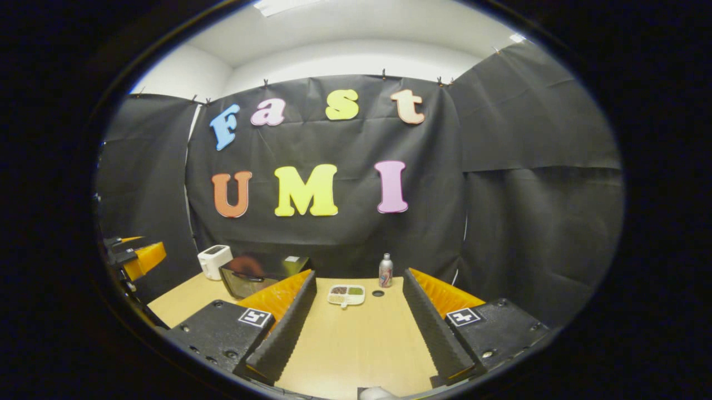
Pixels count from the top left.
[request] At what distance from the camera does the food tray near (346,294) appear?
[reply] 67.0cm.
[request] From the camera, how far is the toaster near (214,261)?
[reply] 64.2cm.
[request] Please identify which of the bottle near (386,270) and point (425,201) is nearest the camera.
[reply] The bottle near (386,270).
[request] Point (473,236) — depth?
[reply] 79.8cm.
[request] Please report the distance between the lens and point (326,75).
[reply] 90.4cm.
